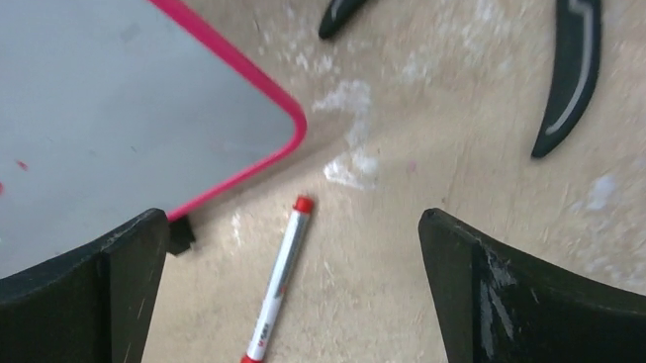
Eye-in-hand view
Under 40mm from my fingertips to the whiteboard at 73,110? Answer in JSON.

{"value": false}

from the fingertips, is the marker under 74mm away
Answer in JSON.

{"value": false}

How far ahead along the tool axis is the small red cap at 304,206 from the TCP? Report lengths in millimeters. Answer in JSON.

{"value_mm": 67}

